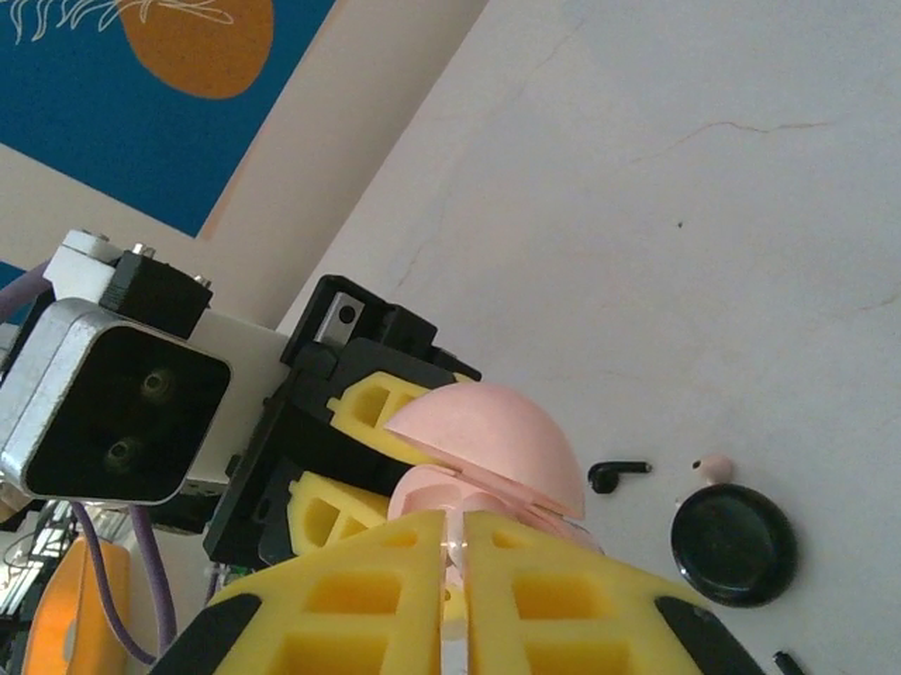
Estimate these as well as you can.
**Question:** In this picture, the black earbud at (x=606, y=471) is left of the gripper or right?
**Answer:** For the black earbud at (x=606, y=471), it's right.

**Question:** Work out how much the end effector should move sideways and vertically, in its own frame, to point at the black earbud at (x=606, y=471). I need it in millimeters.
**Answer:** Shift 81 mm to the right and 121 mm down.

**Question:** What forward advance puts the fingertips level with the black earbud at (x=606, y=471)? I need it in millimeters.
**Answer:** 160 mm in the pointing direction.

